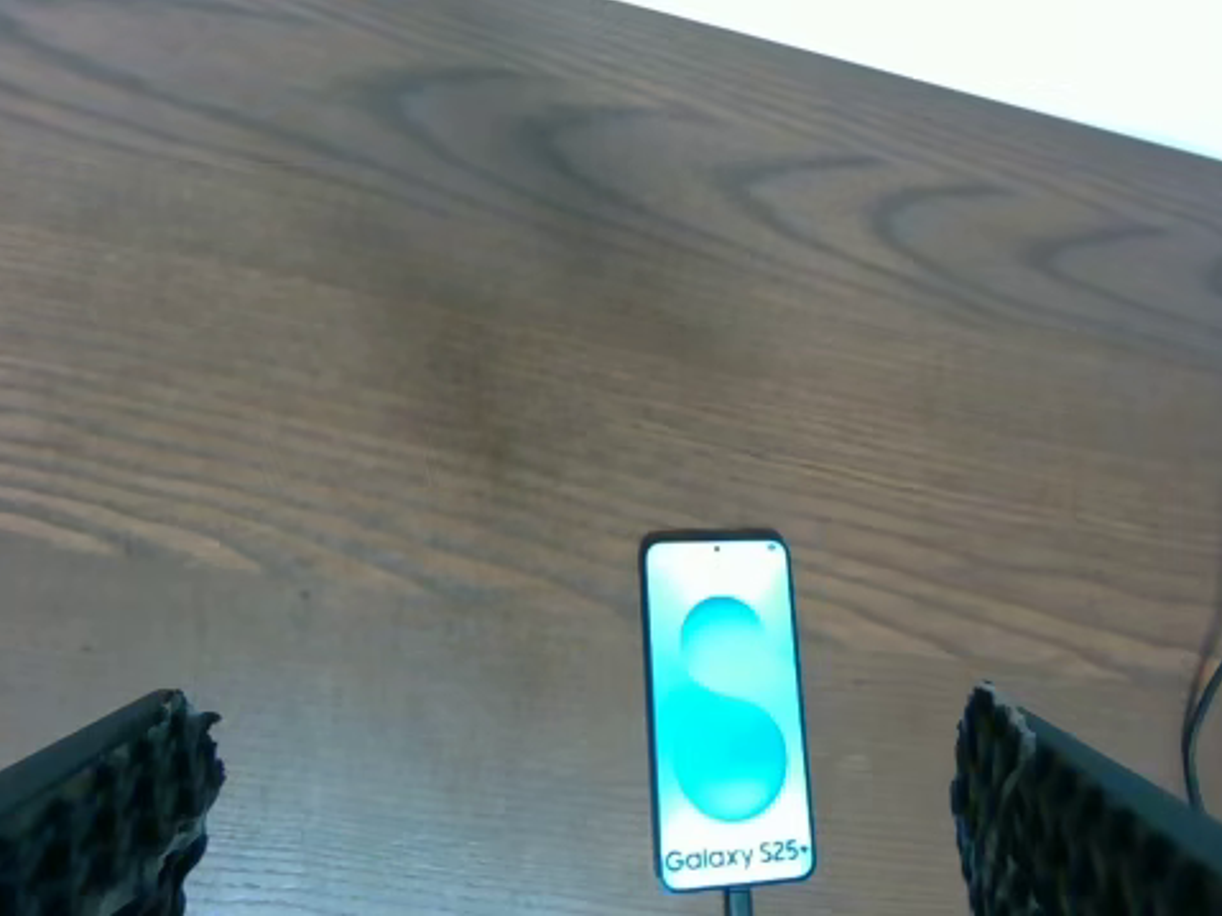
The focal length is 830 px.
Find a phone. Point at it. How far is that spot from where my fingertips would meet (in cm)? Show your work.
Where the fingertips would meet: at (585, 750), depth: about 9.5 cm
Phone: at (730, 789), depth: about 38.0 cm
Ahead = object depth - fingertip depth = 38.0 - 9.5 = 28.5 cm
Right of the fingertips: about 6.4 cm
Down from the fingertips: about 11.9 cm
Straight-line distance = sqrt(ahead^2 + right^2 + down^2) = sqrt(28.5^2 + 6.4^2 + 11.9^2) = 31.5 cm
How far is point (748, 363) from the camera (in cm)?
44.1
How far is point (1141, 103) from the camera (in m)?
0.515
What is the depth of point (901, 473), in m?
0.445
